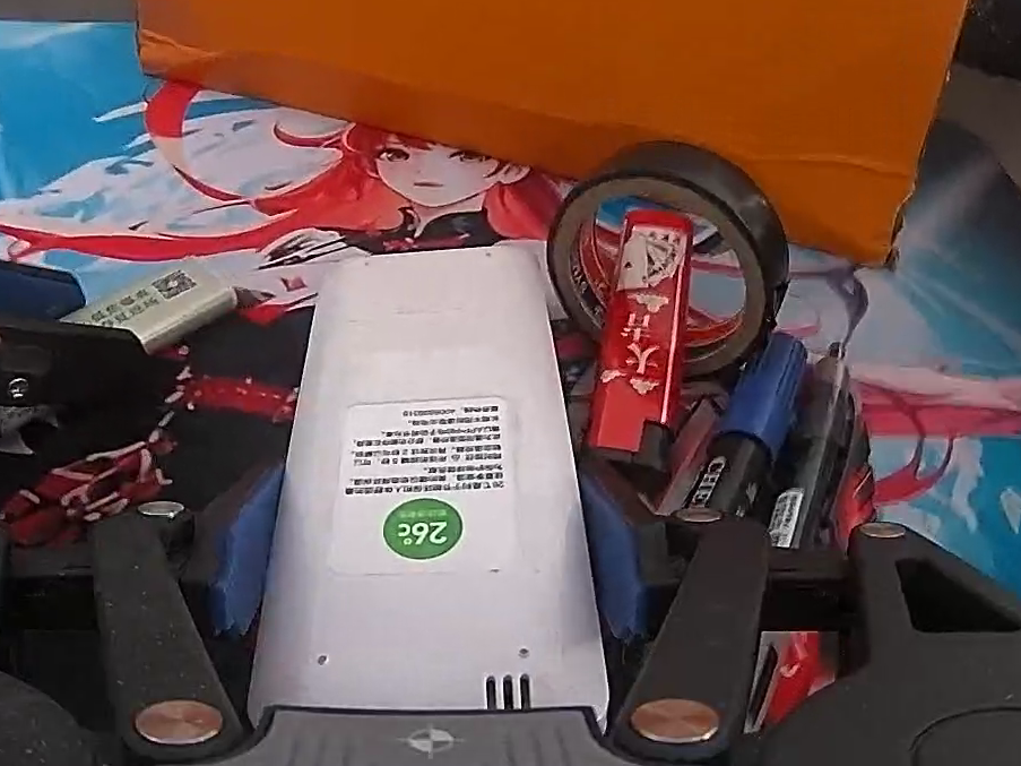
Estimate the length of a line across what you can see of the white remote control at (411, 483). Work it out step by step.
Actual span ≈ 4.3 cm
Edges: (282, 486), (576, 481)
Span in pixels = √((576 − 282)² + (486 − 481)²) = 294 px
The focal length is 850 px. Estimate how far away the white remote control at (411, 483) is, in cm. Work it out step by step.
Depth = focal length × actual span / span in pixels = 850 × 4.3 / 294 = 12.4 cm
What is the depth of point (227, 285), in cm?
21.3
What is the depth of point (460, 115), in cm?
27.6
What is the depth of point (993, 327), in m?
0.217
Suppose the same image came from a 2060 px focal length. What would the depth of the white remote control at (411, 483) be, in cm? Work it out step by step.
Depth = focal length × actual span / span in pixels = 2060 × 4.3 / 294 = 30.1 cm
